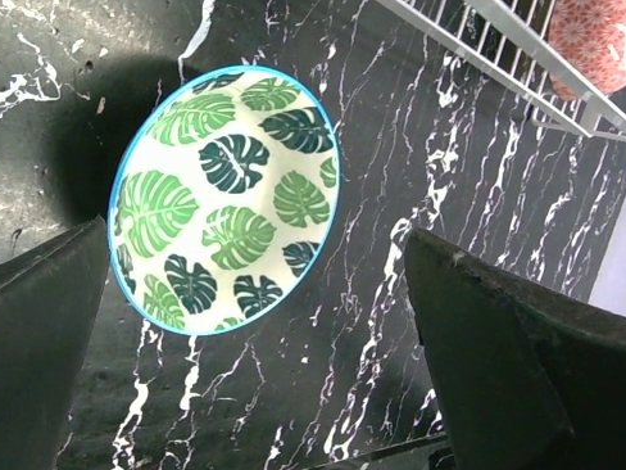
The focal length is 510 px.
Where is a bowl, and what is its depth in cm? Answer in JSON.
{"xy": [225, 194], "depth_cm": 27.1}
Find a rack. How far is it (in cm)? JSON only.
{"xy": [509, 14], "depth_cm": 21.6}
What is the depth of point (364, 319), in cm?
39.8
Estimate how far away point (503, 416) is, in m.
0.086
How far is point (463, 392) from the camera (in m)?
0.102
